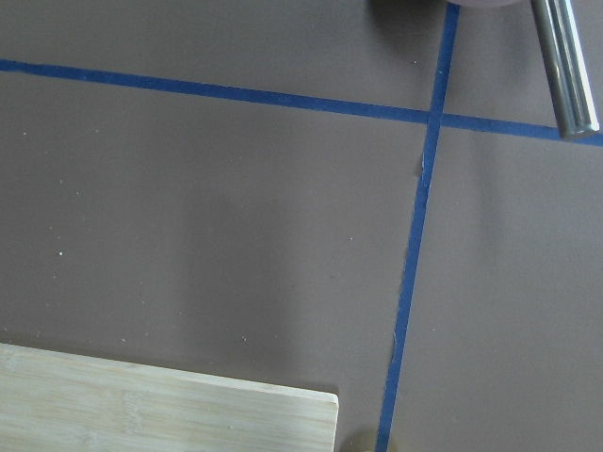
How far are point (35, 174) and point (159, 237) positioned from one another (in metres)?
0.12

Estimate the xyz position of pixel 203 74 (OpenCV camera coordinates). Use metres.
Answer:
(-0.082, -0.123, 0.356)

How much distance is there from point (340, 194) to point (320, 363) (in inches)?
5.64

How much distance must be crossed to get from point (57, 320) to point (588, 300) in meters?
0.45

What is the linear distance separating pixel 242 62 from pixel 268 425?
299mm

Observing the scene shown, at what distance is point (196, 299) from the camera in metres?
0.37

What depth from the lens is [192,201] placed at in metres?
0.36

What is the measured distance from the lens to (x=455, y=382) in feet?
1.19

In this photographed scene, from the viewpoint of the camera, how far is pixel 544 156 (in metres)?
0.34

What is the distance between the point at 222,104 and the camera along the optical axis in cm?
35.7

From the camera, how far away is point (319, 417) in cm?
35.9

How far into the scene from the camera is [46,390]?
0.37 metres

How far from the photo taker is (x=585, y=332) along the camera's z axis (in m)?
0.35

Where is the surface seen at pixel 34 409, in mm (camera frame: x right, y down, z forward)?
(-231, 159, 372)

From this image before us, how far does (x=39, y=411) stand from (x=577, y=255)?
46.7cm

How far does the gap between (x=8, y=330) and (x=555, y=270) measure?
0.47 meters

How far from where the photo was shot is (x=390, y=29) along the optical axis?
0.34 meters

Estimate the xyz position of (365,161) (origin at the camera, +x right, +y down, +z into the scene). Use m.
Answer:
(0.051, -0.051, 0.353)
